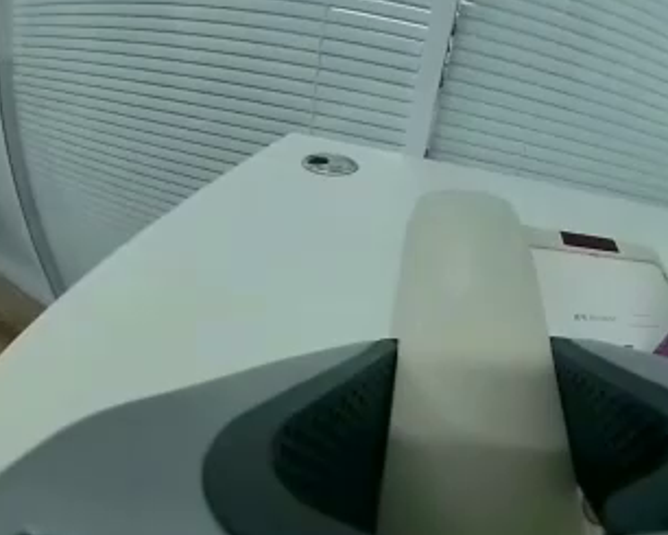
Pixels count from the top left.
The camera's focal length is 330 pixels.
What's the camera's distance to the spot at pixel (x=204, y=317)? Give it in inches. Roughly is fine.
8 in
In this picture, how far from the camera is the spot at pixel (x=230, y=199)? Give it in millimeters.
328 mm
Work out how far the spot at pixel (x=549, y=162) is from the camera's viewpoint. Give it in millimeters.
414 mm
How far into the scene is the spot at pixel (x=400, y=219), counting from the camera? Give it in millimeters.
313 mm
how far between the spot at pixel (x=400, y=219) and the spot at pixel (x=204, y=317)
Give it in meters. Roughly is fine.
0.19 m
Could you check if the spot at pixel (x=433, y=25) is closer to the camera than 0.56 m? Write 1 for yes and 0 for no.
1
